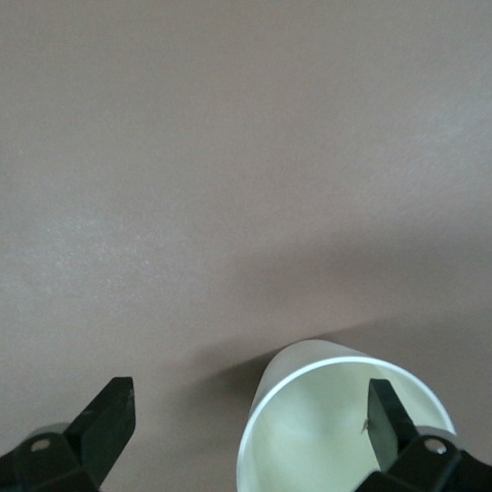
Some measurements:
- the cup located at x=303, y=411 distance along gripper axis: 0.05m
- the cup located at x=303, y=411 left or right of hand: right
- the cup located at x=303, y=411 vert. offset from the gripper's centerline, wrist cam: 0.03m down
